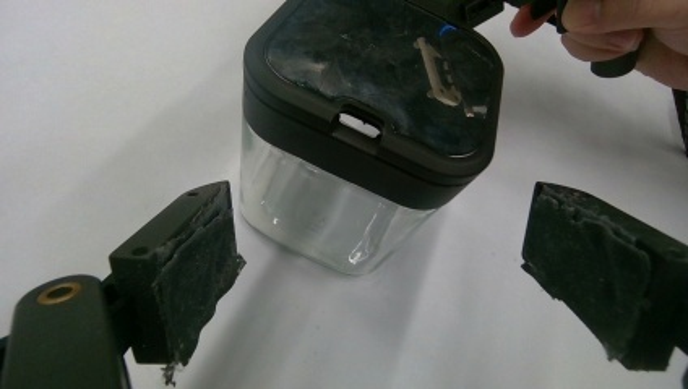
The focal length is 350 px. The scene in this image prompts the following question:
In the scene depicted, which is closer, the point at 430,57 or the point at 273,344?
the point at 430,57

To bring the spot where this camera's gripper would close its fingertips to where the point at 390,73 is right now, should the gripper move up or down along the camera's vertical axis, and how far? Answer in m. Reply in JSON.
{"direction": "up", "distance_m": 0.038}

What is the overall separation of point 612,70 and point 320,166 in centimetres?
22.0

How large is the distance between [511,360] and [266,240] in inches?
4.87

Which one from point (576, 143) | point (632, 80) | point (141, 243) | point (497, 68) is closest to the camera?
point (141, 243)

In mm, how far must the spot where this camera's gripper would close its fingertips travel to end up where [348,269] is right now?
54

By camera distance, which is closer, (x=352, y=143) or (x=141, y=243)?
(x=141, y=243)

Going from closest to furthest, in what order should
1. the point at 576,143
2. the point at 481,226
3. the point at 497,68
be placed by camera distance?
the point at 497,68
the point at 481,226
the point at 576,143

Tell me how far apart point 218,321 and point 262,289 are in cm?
2.1

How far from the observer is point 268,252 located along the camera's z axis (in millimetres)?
155

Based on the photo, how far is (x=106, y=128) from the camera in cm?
16.6

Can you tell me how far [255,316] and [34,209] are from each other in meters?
0.098

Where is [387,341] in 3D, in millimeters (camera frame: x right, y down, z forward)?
(18, 62, 149)

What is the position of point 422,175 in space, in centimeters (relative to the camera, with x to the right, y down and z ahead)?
(2.1, -0.5, 9.3)

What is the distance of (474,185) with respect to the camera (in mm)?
210

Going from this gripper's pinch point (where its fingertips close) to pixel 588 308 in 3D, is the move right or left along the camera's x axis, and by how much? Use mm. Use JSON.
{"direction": "right", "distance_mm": 45}

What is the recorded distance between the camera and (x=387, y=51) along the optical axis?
0.108m

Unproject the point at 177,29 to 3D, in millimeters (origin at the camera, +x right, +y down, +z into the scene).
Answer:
(-102, -101, 213)

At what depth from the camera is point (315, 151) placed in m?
0.098

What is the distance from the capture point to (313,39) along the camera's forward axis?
0.104 m

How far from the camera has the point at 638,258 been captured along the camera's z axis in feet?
0.216

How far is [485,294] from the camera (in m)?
0.174

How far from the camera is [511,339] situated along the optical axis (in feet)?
0.539

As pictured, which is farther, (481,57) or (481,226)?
(481,226)

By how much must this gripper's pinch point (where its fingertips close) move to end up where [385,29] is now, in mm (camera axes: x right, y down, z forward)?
(4, -56, 3)

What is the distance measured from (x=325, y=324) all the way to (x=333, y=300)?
1.1 centimetres
